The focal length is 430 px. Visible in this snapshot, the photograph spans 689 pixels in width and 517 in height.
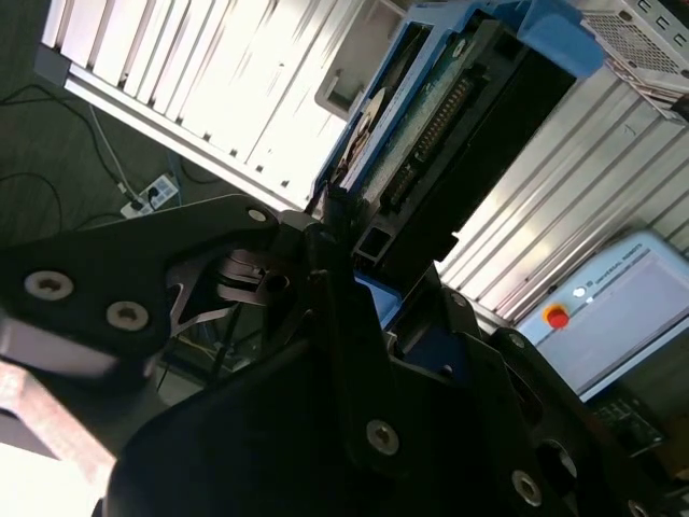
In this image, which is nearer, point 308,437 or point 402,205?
point 308,437

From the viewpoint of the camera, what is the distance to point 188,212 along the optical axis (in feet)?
0.33

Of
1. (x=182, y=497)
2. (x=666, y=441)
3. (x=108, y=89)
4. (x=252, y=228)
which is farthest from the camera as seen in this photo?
(x=666, y=441)

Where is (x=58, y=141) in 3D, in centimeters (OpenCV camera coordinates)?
(-95.5, -38.1, 141.5)

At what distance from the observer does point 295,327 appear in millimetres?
102

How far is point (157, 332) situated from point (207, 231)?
0.110ft

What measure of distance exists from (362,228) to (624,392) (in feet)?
7.63

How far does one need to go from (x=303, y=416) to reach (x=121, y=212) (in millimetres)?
1682

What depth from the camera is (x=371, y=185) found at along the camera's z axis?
0.469 ft

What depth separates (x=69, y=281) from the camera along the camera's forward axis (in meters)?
0.07

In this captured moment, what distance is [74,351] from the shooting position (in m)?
0.06

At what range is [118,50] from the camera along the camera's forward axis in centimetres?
51.4

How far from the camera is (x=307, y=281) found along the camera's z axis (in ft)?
0.35

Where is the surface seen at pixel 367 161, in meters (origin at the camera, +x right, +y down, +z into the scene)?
(0.009, -0.034, 0.157)

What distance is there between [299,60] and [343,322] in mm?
499

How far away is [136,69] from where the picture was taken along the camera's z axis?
0.53m

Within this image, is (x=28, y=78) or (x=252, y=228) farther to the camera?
(x=28, y=78)
